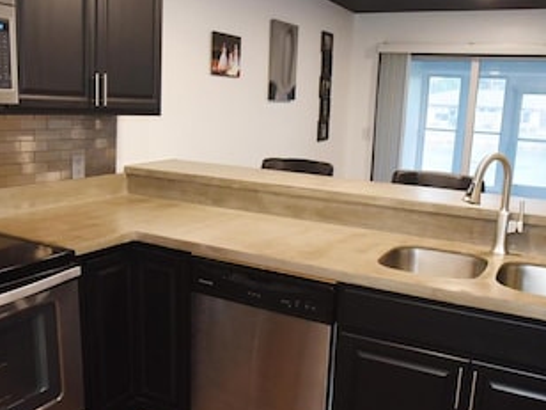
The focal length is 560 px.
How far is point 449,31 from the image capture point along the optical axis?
5.55 m

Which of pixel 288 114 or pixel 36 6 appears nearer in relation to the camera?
pixel 36 6

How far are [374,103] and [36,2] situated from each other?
174 inches

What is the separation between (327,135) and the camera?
564 centimetres

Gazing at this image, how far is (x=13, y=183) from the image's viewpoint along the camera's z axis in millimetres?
2485

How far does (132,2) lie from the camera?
255cm

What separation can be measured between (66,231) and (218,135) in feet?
5.80

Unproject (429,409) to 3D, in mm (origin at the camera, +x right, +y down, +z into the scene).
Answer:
(515, 670, 1811)

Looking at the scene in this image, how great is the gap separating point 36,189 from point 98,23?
0.80 metres

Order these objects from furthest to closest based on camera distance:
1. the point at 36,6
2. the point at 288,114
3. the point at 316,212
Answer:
the point at 288,114
the point at 316,212
the point at 36,6

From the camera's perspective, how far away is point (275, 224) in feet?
8.20

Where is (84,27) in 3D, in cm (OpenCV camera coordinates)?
(-78, -73, 232)

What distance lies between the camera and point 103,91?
2.45 metres

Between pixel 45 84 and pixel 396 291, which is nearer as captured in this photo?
pixel 396 291

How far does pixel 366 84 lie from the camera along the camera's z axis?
6.05m

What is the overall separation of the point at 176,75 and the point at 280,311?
188 centimetres

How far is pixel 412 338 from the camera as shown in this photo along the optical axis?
1.80m

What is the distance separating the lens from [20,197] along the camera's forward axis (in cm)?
251

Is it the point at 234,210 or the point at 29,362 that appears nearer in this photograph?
the point at 29,362

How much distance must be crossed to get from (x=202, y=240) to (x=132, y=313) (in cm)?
47

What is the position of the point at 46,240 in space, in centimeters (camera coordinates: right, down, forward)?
(-85, 14, 210)

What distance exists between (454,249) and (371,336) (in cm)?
59

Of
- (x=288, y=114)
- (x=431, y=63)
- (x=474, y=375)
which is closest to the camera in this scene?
(x=474, y=375)
